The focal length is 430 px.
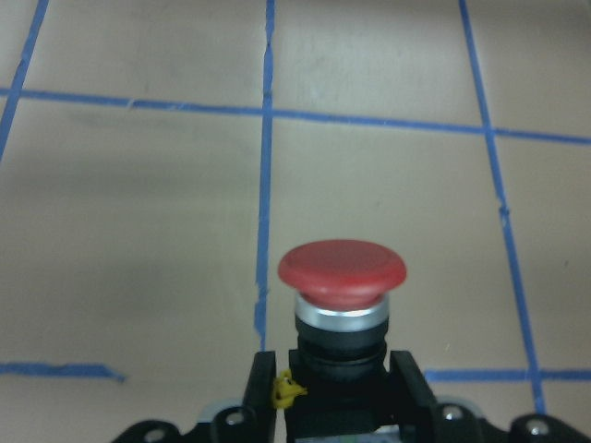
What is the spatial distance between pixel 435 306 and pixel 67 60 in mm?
430

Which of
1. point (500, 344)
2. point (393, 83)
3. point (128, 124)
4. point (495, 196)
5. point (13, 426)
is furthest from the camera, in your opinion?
point (393, 83)

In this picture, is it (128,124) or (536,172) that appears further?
(536,172)

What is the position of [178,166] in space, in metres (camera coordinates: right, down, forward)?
(-0.112, -0.053, 0.402)

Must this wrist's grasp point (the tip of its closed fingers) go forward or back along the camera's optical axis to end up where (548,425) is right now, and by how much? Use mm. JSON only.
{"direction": "back", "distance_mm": 58}

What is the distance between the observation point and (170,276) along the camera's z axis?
36.2 cm

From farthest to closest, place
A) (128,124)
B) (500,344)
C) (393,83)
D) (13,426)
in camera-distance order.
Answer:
(393,83) > (128,124) > (500,344) > (13,426)

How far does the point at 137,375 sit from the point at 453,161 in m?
0.360

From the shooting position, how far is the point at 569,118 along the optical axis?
0.495 metres

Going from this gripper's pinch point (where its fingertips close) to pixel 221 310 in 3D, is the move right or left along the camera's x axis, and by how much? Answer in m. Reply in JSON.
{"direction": "left", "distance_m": 0.077}

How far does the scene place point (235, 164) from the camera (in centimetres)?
41.1

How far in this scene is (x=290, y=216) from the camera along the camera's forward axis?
39.9 cm

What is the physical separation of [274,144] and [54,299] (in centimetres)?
23.7

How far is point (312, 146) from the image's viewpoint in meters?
0.431

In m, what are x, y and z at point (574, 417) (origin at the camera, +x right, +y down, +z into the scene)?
(0.237, 0.167, 0.365)

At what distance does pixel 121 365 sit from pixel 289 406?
23.3 cm

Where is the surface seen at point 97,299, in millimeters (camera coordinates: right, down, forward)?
(-163, 62, 347)

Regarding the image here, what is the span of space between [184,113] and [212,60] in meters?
0.073

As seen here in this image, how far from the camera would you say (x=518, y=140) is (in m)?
0.471

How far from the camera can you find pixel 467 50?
0.513m

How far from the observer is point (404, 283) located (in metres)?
0.390

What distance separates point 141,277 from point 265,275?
0.104 m

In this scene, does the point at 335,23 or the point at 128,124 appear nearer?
the point at 128,124

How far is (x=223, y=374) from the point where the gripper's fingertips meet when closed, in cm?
20.2

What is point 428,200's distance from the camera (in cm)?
42.6

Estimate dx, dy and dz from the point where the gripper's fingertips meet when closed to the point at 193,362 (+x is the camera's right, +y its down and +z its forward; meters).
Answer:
(-0.095, 0.053, 0.179)

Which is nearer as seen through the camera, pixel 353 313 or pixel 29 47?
pixel 353 313
